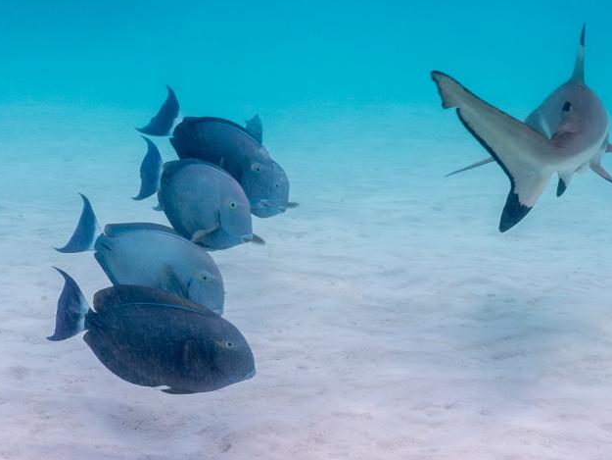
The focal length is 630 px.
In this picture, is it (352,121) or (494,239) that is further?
(352,121)

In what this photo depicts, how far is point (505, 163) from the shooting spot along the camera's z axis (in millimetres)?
2530

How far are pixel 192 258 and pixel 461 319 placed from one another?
2.47m

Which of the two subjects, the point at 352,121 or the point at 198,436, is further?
the point at 352,121

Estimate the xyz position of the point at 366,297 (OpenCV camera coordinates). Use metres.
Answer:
(0.50, 0.56, 5.19)

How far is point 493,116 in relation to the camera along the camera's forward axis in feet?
7.83

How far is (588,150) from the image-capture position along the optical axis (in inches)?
113

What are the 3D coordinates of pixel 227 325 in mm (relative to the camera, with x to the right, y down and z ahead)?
(-311, 382, 2592)

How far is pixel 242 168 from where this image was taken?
155 inches

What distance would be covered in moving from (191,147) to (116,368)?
66.6 inches

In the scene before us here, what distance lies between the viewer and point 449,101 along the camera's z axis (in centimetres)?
230

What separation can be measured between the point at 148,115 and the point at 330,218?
16383 mm

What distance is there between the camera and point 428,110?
85.0 ft

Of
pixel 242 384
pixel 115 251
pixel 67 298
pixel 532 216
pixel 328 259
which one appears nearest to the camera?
pixel 67 298

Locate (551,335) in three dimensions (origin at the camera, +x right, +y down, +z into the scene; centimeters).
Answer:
(175, 76, 436)

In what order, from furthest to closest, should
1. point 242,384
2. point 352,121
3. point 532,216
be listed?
point 352,121
point 532,216
point 242,384

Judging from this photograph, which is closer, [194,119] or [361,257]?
[194,119]

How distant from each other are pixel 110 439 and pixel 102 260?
0.88 metres

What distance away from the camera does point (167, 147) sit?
51.6 ft

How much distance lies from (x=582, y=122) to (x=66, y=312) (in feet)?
7.95

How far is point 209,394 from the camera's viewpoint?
3634 mm

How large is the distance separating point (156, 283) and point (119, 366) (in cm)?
53

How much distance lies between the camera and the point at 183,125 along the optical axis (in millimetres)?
3874
